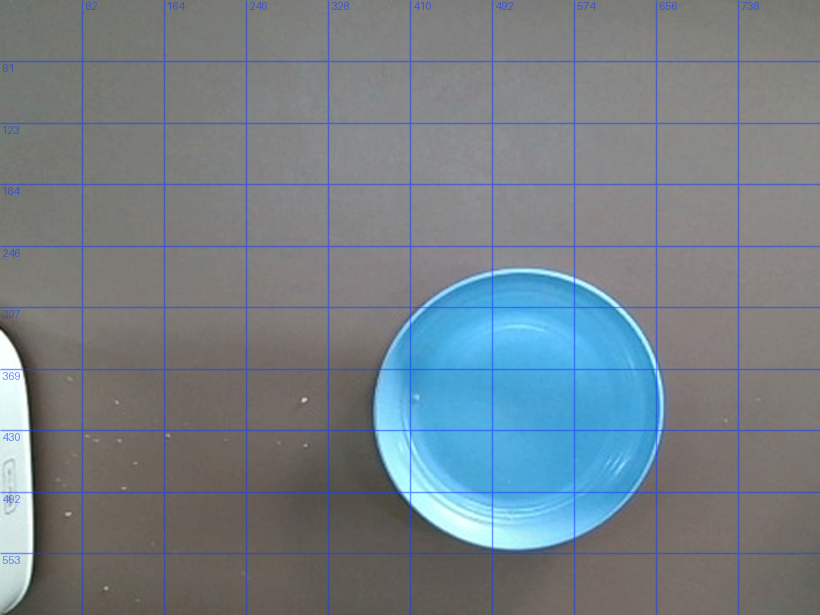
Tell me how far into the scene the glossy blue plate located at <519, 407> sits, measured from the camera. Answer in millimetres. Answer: 534 mm
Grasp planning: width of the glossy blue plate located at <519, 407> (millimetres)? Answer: 199 mm
